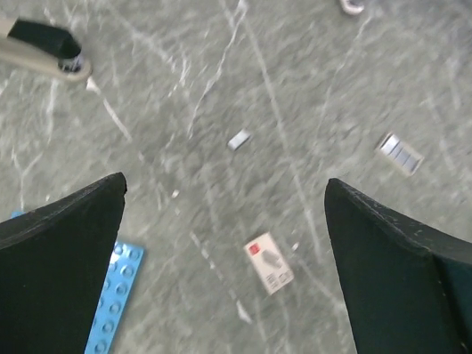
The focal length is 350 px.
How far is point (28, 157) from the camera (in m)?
0.361
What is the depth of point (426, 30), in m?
0.539
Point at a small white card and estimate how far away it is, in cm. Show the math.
Location: (272, 267)
Edges: (255, 239), (282, 286)
Apparent span = √((282 - 255)² + (286 - 239)²) = 54 px
Actual span ≈ 5.3 cm
Distance = focal length · actual span / apparent span = 350 · 5.3 / 54 = 34.4 cm
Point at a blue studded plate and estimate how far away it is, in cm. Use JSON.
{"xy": [127, 255], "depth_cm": 32.8}
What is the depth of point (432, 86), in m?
0.500
